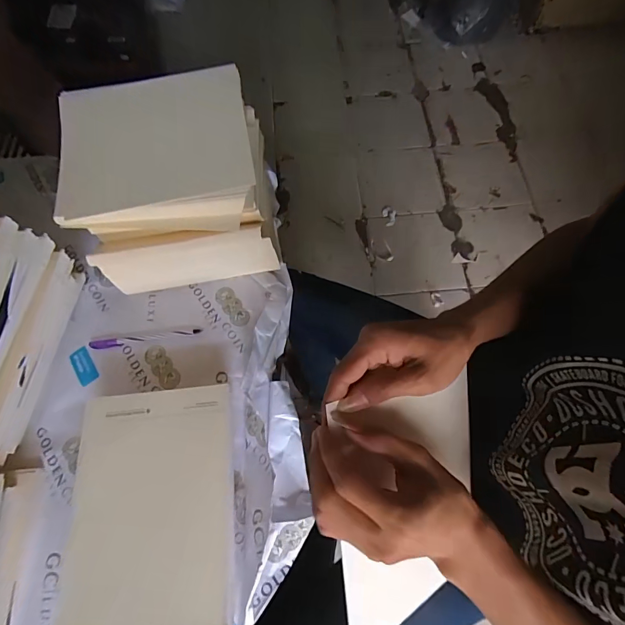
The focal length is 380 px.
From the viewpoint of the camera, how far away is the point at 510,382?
15.92 inches

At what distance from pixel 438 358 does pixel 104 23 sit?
1.786 meters

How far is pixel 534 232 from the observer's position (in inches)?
51.35

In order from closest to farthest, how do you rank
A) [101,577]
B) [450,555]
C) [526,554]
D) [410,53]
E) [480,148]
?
[450,555]
[526,554]
[101,577]
[480,148]
[410,53]

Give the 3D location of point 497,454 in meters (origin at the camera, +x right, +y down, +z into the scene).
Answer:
(0.177, 0.136, 0.361)

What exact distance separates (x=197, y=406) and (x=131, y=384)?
0.395 feet

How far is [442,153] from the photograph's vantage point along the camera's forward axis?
1.440 m

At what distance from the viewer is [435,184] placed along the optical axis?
1.511 meters

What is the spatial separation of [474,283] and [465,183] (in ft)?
1.336

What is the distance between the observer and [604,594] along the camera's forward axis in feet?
0.787

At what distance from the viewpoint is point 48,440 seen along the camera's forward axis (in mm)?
470

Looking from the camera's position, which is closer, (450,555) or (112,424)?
(450,555)

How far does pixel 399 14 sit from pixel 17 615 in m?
2.240

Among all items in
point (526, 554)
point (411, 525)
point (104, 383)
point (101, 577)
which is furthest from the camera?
point (104, 383)

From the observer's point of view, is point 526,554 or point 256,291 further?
point 256,291

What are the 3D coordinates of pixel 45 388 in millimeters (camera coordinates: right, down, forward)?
(-344, 97, 497)

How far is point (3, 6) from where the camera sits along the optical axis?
3.885ft

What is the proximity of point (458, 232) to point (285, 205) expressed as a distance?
2.054 ft

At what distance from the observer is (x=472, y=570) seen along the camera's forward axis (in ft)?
0.908

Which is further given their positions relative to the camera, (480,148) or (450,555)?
(480,148)

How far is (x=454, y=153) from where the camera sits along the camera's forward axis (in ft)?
4.764

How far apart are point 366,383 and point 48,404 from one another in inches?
16.82

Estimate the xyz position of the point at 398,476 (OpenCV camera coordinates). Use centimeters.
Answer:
(6.2, 11.8, 27.3)
